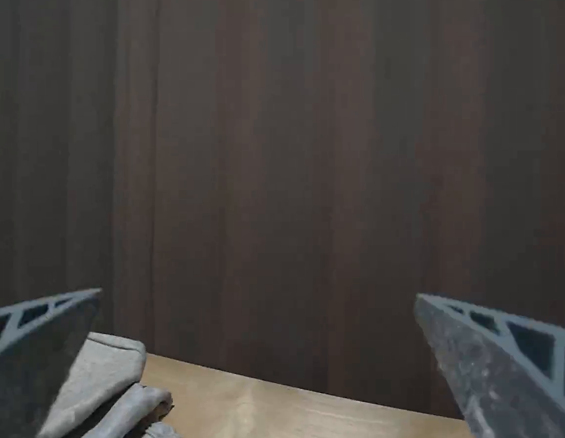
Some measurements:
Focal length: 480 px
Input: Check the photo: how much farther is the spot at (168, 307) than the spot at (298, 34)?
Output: 0.23 metres
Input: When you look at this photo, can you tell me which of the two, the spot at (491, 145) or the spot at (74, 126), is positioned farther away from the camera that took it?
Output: the spot at (74, 126)
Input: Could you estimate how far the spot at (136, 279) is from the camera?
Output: 1.29 metres
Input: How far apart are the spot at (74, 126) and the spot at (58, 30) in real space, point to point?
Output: 0.31 metres
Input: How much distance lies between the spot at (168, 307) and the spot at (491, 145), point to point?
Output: 0.87 metres
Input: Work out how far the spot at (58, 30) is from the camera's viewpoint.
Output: 1.34 metres
